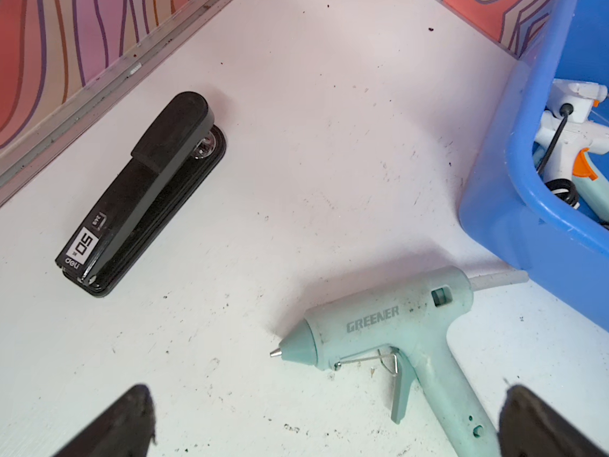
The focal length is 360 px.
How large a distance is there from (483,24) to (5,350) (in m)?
0.591

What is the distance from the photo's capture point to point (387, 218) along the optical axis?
339 millimetres

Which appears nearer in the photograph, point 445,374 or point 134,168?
point 134,168

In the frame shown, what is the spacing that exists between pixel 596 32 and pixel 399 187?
11.25 inches

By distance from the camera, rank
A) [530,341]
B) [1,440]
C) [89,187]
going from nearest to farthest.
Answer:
1. [1,440]
2. [89,187]
3. [530,341]

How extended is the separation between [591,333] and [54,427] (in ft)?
1.490

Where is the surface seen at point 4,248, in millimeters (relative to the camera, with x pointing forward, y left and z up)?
(273, 214, -12)

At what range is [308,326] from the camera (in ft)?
0.868

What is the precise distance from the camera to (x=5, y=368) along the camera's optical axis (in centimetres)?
25.4

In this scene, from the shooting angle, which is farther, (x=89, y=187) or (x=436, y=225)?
(x=436, y=225)

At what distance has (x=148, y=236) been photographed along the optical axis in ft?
0.935

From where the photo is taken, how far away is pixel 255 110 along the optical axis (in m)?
0.344

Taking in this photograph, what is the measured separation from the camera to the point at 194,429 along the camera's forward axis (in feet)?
0.864

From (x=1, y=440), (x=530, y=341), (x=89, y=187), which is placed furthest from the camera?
(x=530, y=341)

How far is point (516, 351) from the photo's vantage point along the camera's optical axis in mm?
326

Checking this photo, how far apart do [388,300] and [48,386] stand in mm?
238

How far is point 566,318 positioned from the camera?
13.62 inches

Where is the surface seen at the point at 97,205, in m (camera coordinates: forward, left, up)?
(0.250, 0.138, 0.015)

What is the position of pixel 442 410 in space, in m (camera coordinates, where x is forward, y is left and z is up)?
(0.278, -0.106, -0.128)

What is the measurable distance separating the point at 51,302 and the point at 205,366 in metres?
0.115

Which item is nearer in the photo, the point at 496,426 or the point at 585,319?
the point at 496,426

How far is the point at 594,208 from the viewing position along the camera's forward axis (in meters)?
0.371

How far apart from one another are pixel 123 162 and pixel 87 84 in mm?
122
